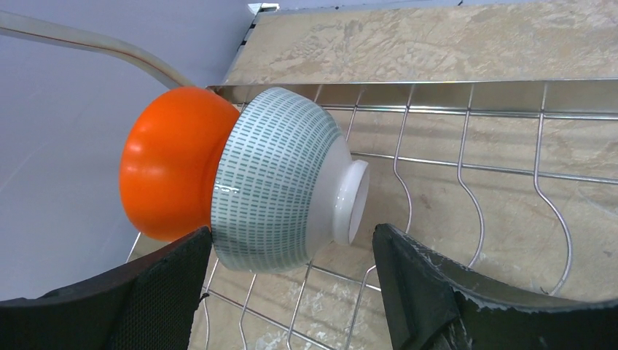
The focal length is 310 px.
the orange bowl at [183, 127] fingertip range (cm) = 9
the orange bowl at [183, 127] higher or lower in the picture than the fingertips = higher
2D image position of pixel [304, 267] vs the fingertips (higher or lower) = lower
